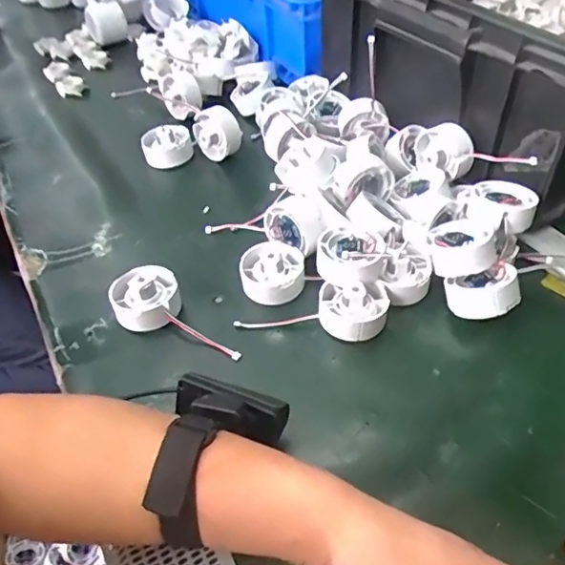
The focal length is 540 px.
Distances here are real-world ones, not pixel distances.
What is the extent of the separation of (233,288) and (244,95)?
0.312 meters

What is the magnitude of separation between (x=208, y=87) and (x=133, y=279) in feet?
1.057

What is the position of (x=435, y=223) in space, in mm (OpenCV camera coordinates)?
(131, -50, 458)

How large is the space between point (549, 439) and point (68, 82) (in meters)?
0.712

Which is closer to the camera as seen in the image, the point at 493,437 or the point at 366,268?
the point at 493,437

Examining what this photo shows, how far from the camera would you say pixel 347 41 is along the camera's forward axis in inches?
23.80

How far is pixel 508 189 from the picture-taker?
1.530 feet

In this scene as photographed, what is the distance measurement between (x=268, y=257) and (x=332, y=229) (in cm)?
5.9

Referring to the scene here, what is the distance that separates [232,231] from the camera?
1.734ft

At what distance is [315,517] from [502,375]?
204 millimetres

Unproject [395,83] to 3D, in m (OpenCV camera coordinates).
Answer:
(0.123, -0.216, 0.581)

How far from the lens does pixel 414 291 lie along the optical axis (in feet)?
1.461

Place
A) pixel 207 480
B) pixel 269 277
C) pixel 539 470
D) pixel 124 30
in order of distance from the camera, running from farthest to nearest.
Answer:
pixel 124 30 → pixel 269 277 → pixel 539 470 → pixel 207 480

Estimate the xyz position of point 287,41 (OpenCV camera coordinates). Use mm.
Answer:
(7, -310, 689)

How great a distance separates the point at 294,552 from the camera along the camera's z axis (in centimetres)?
26.9

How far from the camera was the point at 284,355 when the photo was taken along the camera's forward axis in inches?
16.25

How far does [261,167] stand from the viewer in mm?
628

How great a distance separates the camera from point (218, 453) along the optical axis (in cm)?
28.8

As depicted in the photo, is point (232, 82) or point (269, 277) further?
point (232, 82)

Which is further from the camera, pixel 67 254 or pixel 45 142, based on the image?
pixel 45 142

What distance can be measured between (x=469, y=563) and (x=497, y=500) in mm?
108

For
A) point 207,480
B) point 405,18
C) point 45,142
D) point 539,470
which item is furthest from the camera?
point 45,142

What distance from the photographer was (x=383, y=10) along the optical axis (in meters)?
0.522
